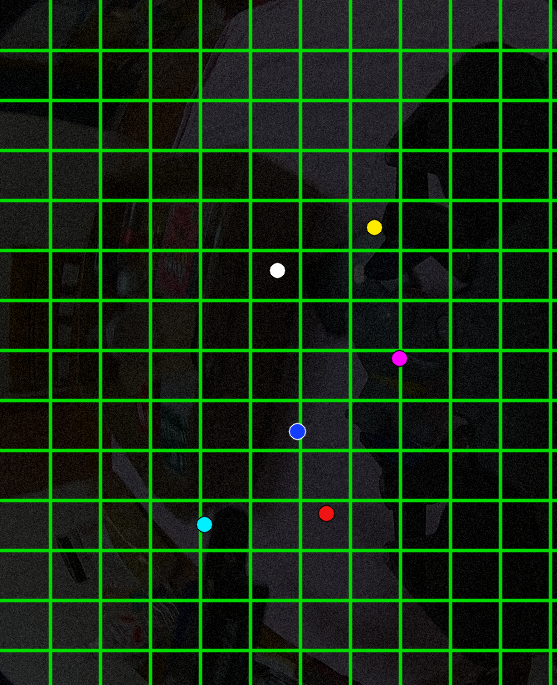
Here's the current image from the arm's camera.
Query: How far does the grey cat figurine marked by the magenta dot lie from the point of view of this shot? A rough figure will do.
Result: 5 inches
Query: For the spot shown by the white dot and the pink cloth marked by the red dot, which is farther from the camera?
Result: the pink cloth marked by the red dot
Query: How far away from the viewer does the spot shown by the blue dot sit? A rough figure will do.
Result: 9 inches
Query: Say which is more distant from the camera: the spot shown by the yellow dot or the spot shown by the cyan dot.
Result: the spot shown by the cyan dot
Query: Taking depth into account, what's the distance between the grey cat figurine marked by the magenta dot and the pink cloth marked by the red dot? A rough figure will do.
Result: 6 inches
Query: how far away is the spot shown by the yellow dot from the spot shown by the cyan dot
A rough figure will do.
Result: 13 inches
